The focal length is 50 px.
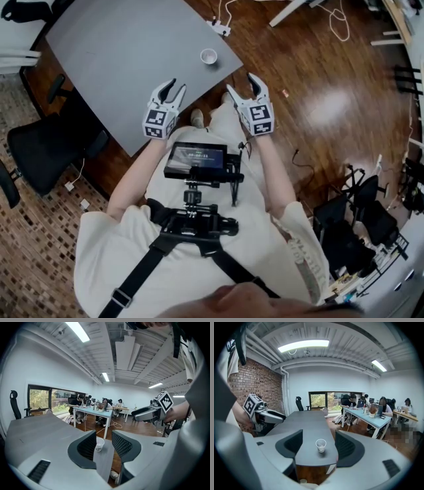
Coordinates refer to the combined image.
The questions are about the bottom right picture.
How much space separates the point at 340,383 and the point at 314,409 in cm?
194.0

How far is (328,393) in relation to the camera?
2.55 m

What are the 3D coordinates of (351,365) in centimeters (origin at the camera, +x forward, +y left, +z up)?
(149.8, -134.4, 165.8)

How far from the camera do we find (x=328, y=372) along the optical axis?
215.9cm

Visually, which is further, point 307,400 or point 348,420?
point 307,400

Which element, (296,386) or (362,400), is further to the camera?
(296,386)

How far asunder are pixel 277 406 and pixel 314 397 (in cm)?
178.3

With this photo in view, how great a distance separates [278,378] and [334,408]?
3313 mm

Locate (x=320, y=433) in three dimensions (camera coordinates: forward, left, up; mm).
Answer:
(527, -23, -314)

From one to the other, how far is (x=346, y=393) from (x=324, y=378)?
1.59 meters

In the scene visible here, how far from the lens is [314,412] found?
1.23 m

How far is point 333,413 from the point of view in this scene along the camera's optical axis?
108.82 inches

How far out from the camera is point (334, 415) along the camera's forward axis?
2551mm

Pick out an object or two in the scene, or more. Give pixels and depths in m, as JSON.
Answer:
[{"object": "cup", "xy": [321, 445], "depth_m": 0.324}]

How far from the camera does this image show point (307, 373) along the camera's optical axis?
6.829ft

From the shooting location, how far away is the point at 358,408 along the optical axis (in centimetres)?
125.2

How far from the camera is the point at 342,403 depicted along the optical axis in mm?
1917

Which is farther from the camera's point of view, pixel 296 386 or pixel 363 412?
pixel 296 386
